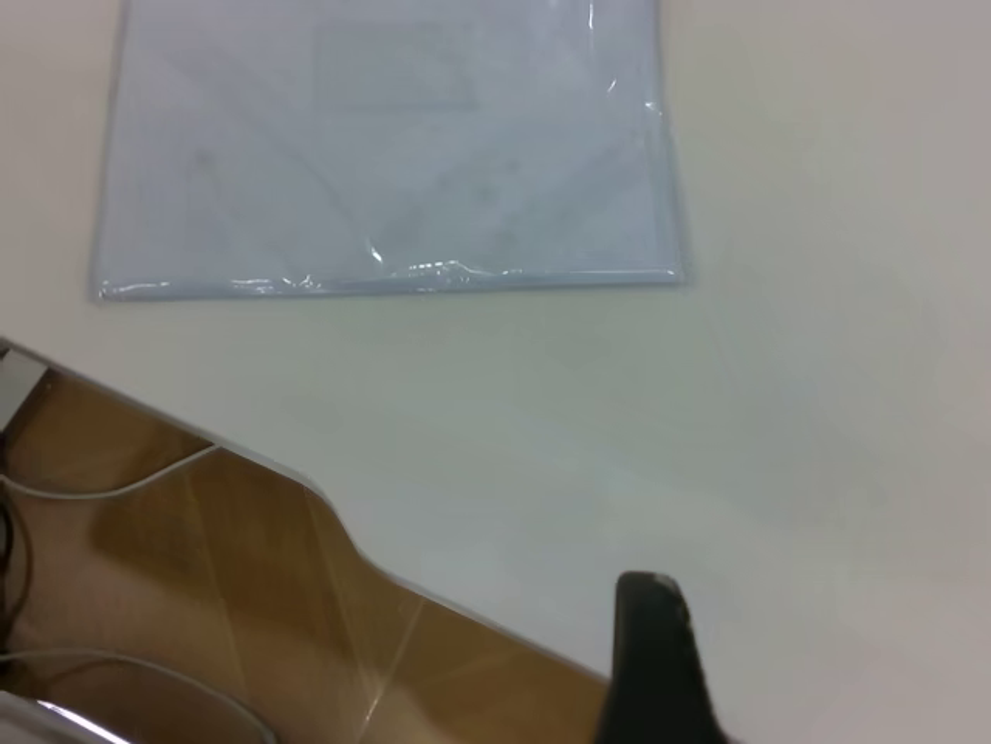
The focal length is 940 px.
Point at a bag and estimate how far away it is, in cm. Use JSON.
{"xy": [389, 140], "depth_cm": 53.7}
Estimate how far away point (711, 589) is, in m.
0.446
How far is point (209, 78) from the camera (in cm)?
55.1
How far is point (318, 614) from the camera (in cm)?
128.3
